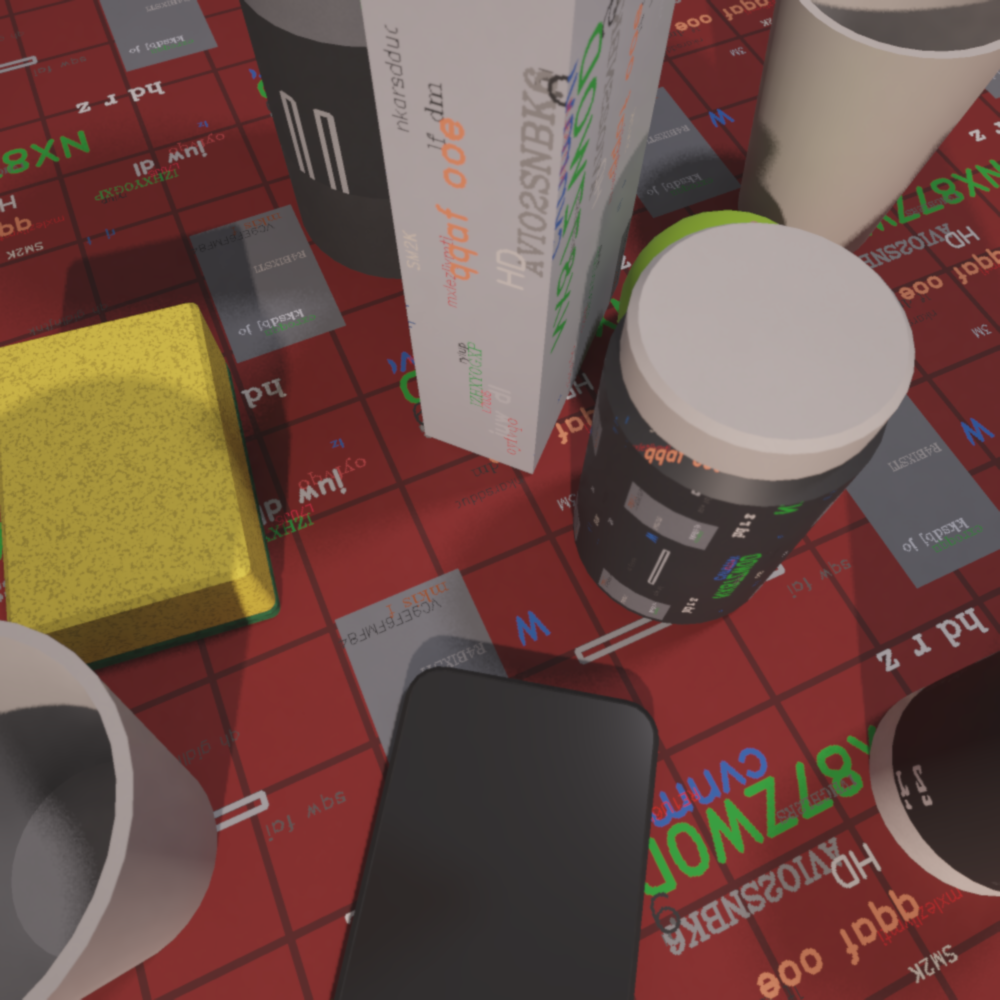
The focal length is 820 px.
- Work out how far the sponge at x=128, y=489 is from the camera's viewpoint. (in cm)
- The sponge at x=128, y=489 is at a depth of 23.0 centimeters.
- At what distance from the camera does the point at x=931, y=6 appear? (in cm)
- From the viewpoint of this photo, the point at x=931, y=6 is 27.6 centimeters away.
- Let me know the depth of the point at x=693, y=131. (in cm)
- Measured from the camera, the point at x=693, y=131 is 34.9 centimeters away.
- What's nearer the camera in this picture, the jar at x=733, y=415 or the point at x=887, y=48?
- The jar at x=733, y=415 and the point at x=887, y=48 differ in depth, and the closer of them is the jar at x=733, y=415.
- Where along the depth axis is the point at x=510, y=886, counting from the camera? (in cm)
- Looking through the camera, the point at x=510, y=886 is about 21.4 centimeters away.
